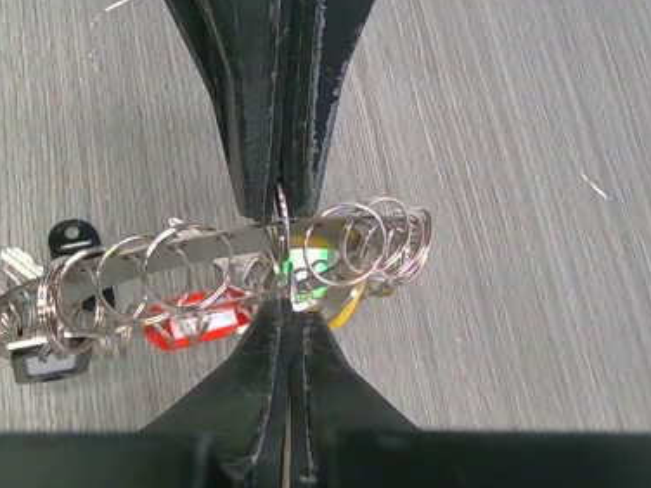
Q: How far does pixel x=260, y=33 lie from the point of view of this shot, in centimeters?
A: 11.6 cm, roughly.
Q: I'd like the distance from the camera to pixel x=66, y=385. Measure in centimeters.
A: Roughly 27.5 cm.
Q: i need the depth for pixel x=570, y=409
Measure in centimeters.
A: 36.5 cm.
